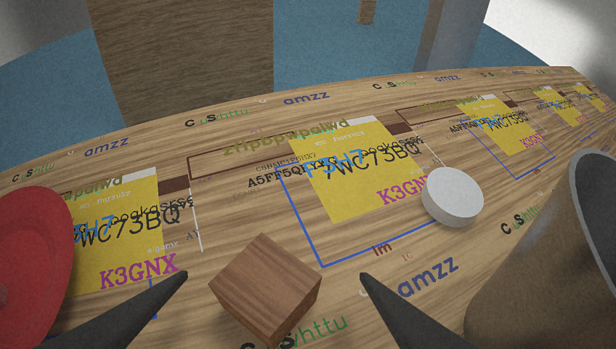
the depth at point (118, 5)? Answer in cm. Leave out the unit.
99.4
At what distance from the camera does the cup located at (557, 270) appear? Answer in cm. Leave out the unit.
6.9
How far do you reckon point (118, 5) is from the cap located at (452, 197)? Answer in cm. Leave out the unit.
146.0
Find the depth of the plate located at (33, 263). Answer in cm. Leave out the unit.
13.6
Tell me how far into the scene the cap located at (452, 197) sits, measured from the camera. Answer in cm. Leave out the unit.
18.6
What's the camera's distance to the block located at (266, 289)? Answer in cm. Leave out the unit.
11.7
Work out how far point (442, 169) is from the camera's viewpoint. Answer in cm. Leave out the unit.
20.3
Are the camera and point (319, 270) separated by more than 29 centimeters? Write 1 for yes and 0 for no.
0
